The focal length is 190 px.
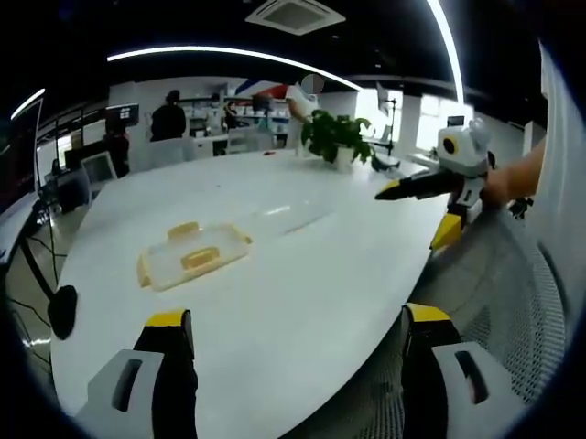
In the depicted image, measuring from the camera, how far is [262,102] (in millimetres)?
3777

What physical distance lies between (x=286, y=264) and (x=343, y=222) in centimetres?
18.9

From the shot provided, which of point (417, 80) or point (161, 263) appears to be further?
point (417, 80)

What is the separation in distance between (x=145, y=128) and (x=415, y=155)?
6.427 meters

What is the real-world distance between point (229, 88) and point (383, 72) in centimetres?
419.1

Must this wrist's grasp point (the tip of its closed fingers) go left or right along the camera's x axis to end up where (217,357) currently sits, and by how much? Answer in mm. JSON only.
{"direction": "left", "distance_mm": 79}

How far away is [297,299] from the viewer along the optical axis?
23.1 cm

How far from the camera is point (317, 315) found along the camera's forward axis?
0.210m

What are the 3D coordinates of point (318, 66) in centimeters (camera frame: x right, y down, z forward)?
(54.2, -410.3, 394.4)

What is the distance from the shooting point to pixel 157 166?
34.46 inches

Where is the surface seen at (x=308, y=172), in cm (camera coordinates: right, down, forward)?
(4.3, -20.3, 80.3)

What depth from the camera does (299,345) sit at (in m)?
0.173

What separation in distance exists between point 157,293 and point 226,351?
13.4cm

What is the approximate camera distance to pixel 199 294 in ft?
0.712

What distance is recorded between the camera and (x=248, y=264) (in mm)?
282

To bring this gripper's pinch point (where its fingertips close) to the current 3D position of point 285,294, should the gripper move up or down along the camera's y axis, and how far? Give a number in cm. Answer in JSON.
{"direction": "down", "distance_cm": 4.5}

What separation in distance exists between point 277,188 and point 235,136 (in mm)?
2581

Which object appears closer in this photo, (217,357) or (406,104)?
(217,357)

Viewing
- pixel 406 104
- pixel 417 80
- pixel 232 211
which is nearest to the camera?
pixel 232 211

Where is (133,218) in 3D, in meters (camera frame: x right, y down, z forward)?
(-0.426, -0.006, 0.369)

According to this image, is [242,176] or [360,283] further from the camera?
[242,176]

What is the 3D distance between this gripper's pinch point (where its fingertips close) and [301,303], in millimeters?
115

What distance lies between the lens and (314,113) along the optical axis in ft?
2.806

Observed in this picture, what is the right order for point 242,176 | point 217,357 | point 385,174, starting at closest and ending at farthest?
point 217,357
point 242,176
point 385,174

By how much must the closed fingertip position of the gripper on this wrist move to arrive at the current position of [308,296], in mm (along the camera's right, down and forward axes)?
(16, 48, 112)

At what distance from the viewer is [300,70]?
4175 millimetres

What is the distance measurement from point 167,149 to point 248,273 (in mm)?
1064
